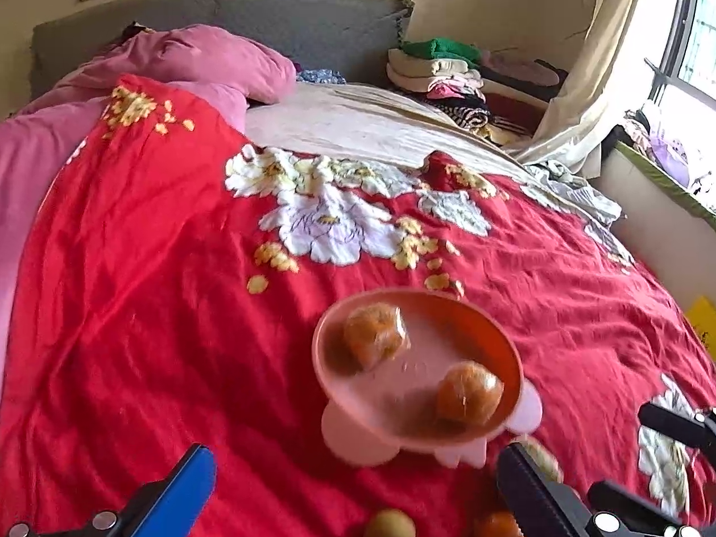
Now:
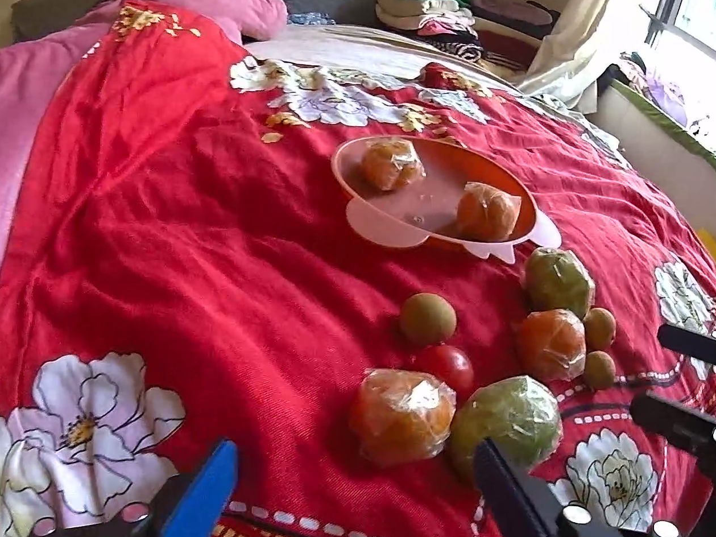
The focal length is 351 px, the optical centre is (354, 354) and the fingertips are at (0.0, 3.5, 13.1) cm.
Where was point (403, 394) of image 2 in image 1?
out of view
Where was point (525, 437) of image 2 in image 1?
out of view
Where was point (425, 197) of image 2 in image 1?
[409, 366]
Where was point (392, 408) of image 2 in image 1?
out of view
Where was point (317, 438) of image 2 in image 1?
out of view
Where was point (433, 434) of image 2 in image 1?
out of view
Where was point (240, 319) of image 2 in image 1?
out of view
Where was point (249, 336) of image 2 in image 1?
out of view
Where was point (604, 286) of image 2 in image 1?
[579, 455]
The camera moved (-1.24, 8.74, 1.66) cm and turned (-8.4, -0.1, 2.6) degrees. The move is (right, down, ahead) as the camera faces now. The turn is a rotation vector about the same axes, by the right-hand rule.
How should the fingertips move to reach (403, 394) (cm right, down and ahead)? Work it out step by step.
Match in image 1: out of view, so can't triangulate
Estimated depth ≈ 11.7 cm
Right of the camera = (x - centre x) × depth / focal length = (403 - 354) × 11.7 / 351 = 1.6 cm
Down from the camera = (y - centre y) × depth / focal length = (394 - 354) × 11.7 / 351 = 1.3 cm
From the fingertips = (right, down, depth) - fingertips = (1.6, 1.3, 11.7) - (0.0, 3.5, 13.1) = (1.6, -2.2, -1.4) cm
Between the fingers? no
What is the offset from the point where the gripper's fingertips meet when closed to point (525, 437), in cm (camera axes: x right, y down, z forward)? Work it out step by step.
Match in image 1: out of view, so can't triangulate
Estimated depth ≈ 12.3 cm
Right of the camera ≈ 6.7 cm
Down from the camera ≈ 3.3 cm
From the fingertips = (right, down, depth) - fingertips = (6.7, 3.3, 12.3) - (0.0, 3.5, 13.1) = (6.7, -0.2, -0.8) cm
Between the fingers? no
